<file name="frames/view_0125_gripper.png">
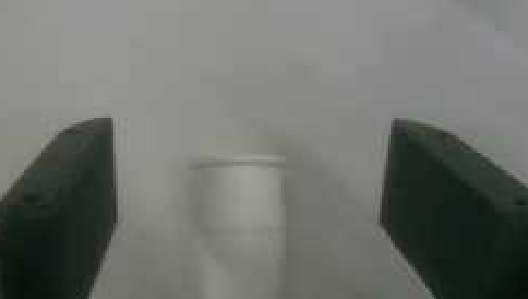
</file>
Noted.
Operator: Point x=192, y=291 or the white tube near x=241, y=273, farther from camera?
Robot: point x=192, y=291
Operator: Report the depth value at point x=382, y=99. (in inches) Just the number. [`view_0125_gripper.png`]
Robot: 6
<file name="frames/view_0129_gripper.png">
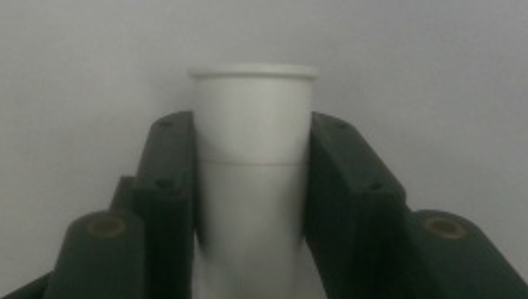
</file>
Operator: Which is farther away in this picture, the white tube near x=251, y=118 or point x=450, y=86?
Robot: point x=450, y=86
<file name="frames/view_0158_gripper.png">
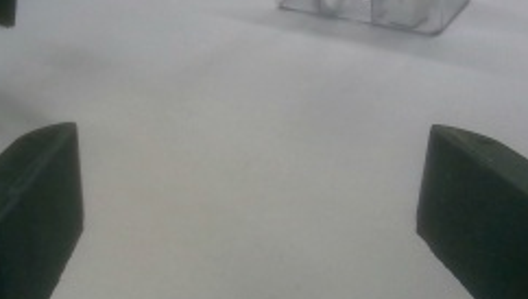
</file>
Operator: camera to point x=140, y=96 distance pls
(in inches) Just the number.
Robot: 12
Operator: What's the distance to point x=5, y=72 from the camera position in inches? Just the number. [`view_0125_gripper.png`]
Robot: 6
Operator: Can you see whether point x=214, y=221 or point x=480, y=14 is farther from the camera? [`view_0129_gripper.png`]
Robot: point x=480, y=14
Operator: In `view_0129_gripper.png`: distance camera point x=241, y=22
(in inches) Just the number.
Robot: 5
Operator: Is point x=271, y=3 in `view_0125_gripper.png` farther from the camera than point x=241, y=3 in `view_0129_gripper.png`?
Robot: yes
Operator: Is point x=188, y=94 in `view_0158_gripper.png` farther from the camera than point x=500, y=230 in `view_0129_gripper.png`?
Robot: yes
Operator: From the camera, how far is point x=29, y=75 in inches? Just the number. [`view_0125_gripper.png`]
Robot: 6
